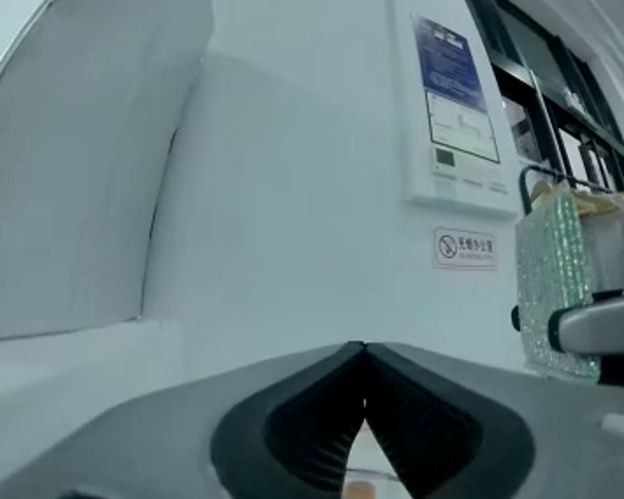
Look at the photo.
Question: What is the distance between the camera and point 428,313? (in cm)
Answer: 62.1 cm

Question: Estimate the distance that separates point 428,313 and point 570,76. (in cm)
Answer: 427.5 cm

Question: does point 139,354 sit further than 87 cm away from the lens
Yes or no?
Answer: No

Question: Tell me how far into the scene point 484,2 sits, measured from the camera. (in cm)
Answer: 168.3 cm

